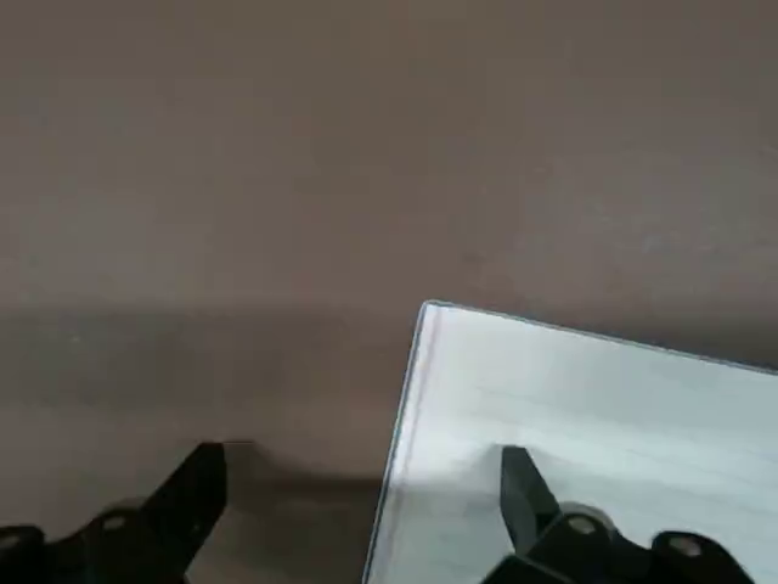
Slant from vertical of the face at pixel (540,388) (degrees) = 87
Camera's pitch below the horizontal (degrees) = 88
